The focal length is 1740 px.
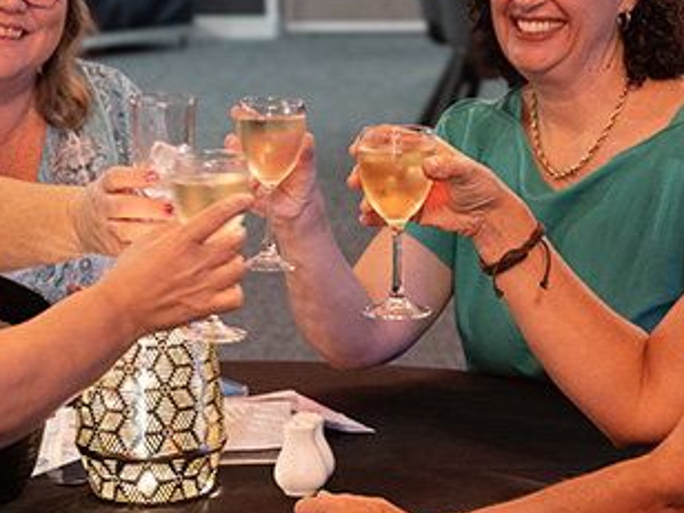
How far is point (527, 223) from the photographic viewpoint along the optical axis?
83.0 inches

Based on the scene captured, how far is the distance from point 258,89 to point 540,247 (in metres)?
8.17

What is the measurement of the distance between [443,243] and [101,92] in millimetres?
652

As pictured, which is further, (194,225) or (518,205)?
(518,205)

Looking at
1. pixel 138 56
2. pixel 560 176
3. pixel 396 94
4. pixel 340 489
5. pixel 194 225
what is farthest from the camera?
pixel 138 56

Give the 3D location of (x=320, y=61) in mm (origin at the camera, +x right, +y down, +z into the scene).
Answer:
(-140, -1291, 11521)

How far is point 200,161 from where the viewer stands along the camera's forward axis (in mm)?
1726

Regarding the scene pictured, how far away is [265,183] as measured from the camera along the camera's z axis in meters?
2.00

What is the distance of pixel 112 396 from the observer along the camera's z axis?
5.98 feet

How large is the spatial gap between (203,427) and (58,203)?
0.40 meters

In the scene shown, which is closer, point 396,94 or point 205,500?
point 205,500

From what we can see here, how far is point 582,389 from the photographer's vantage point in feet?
6.76

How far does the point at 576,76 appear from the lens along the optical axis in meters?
2.63

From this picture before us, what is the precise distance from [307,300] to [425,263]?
32 centimetres

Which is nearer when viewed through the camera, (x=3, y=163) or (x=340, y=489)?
(x=340, y=489)

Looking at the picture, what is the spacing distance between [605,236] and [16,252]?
0.90 meters

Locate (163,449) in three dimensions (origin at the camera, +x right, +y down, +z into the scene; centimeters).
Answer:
(-19, 20, 183)

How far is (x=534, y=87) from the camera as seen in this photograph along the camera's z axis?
2715 mm

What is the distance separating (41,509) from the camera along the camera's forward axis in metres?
1.85

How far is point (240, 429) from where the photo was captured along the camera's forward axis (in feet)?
6.82

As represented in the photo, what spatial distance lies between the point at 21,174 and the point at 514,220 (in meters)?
0.91

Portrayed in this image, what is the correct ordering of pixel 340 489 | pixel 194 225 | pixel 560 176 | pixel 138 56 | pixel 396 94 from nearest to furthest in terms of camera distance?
pixel 194 225 < pixel 340 489 < pixel 560 176 < pixel 396 94 < pixel 138 56

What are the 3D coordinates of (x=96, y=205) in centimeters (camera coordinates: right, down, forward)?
(-28, -6, 200)
